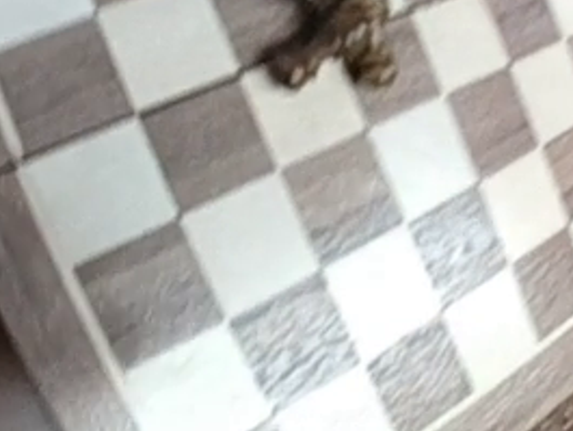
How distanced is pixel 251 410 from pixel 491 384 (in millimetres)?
81

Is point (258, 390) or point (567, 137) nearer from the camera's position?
point (258, 390)

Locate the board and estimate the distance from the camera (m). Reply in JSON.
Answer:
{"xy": [182, 224], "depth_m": 0.186}

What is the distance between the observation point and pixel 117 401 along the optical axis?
178 millimetres

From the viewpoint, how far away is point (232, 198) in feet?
0.63

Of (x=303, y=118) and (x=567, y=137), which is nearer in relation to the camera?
(x=303, y=118)

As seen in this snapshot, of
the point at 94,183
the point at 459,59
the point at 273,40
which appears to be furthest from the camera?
the point at 459,59

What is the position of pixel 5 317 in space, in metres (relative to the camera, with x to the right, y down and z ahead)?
(-0.068, 0.025, 0.168)

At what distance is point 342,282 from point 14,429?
10.2 centimetres

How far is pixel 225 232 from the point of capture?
0.19 m

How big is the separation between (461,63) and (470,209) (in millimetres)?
46

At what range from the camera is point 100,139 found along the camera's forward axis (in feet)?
0.59

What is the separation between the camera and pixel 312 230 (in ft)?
0.66

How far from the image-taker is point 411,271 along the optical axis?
21.4 cm

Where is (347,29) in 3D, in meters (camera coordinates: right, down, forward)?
(0.016, -0.050, 0.192)

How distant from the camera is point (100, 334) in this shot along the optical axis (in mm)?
177

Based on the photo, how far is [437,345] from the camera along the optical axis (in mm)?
216

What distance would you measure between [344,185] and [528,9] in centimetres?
9.7
